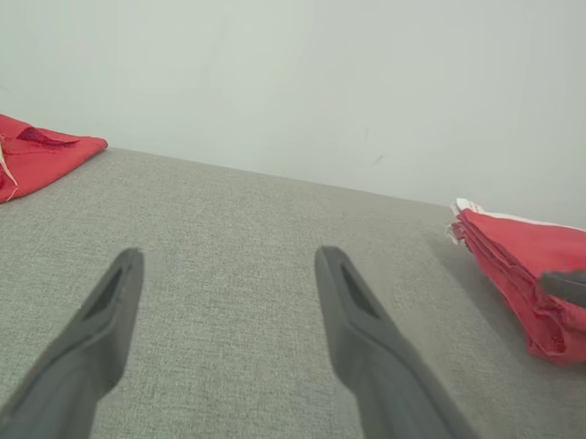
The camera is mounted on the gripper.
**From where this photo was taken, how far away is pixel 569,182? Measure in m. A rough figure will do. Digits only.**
0.75

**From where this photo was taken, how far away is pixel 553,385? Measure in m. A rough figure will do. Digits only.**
0.29

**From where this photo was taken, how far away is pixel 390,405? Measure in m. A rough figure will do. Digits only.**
0.07

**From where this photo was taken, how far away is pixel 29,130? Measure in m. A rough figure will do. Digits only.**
0.38

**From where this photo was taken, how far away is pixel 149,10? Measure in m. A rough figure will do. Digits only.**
0.56

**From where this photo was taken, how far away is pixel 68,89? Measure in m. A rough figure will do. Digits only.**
0.58

